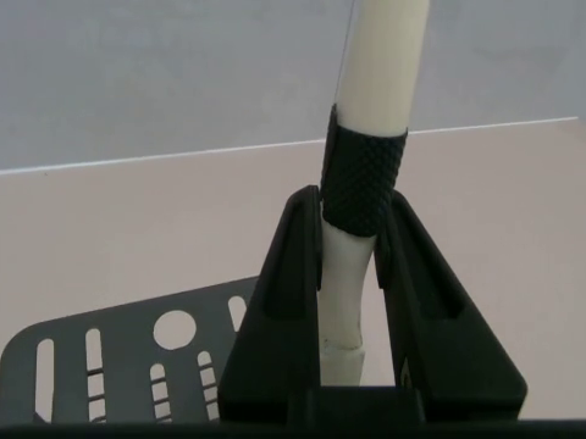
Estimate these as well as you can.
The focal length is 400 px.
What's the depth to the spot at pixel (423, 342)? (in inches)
2.7 in
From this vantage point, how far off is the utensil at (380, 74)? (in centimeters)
8.0 cm
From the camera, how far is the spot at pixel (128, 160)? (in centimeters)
51.7 cm
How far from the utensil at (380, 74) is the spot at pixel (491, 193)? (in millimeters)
552 mm
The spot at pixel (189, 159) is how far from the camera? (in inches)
21.1 in
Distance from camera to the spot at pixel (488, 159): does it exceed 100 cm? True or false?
False
